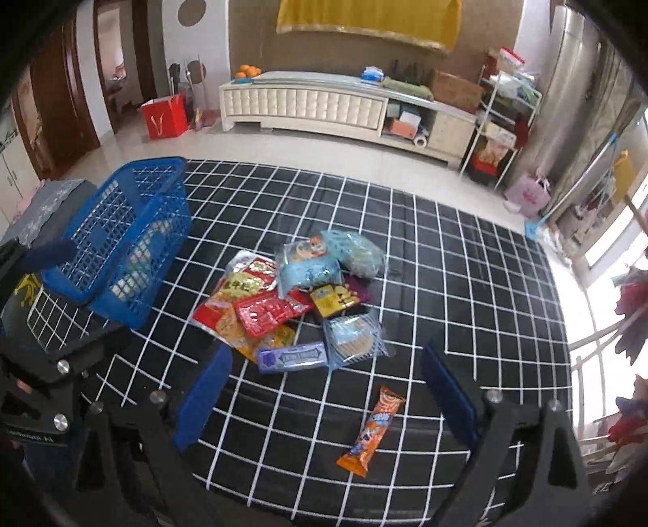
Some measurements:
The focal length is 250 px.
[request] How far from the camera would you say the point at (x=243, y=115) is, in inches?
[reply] 56.0 in
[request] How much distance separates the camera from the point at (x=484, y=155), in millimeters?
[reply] 1244 mm
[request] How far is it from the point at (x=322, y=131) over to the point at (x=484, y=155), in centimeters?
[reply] 110.4 cm
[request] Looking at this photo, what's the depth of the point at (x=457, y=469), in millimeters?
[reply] 208 mm
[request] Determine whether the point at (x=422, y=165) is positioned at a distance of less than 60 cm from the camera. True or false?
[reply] false
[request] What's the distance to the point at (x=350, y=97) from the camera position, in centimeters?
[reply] 122.5 cm
